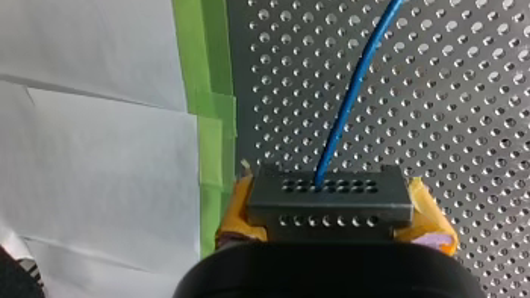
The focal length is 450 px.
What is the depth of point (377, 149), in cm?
43.4
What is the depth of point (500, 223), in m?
0.45
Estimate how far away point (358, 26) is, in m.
0.39
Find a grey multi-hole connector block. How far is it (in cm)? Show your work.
Position in the image: (353, 209)
Opposite edges: (247, 203), (411, 205)
Apparent size = sqrt((411 - 247)^2 + (205 - 203)^2) = 164 px
Actual size: about 4.1 cm
Depth = focal length * actual size / apparent size = 450 * 4.1 / 164 = 11.2 cm
